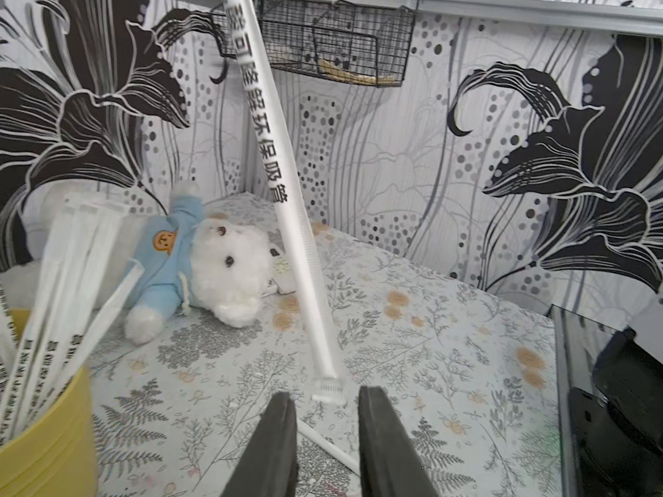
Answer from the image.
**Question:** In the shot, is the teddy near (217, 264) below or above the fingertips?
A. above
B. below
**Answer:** A

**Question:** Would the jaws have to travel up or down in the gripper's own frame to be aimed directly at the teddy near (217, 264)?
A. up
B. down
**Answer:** B

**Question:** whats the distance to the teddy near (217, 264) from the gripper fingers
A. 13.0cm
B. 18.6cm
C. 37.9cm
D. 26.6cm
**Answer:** C

